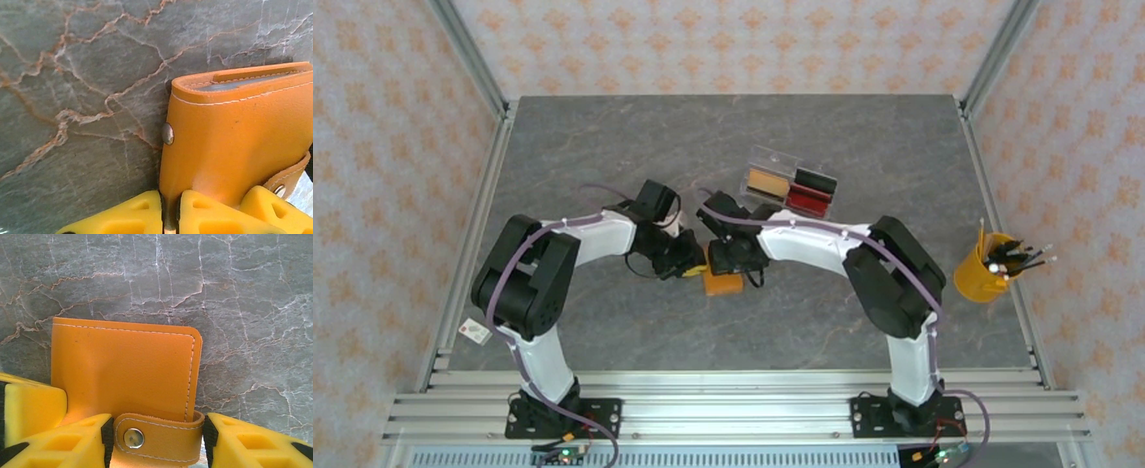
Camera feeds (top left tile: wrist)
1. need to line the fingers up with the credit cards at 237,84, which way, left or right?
right
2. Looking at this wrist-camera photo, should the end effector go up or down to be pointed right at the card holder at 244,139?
up
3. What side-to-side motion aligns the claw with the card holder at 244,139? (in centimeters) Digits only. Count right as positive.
2.3
